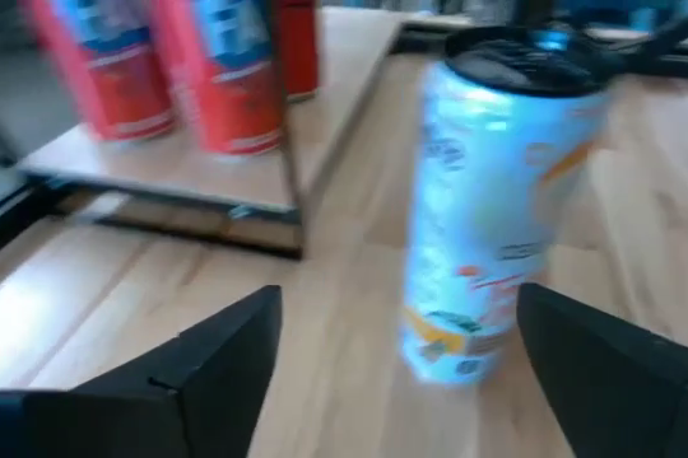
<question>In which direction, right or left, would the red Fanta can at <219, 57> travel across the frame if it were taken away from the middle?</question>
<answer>left</answer>
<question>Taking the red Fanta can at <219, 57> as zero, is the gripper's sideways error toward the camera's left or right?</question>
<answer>right</answer>
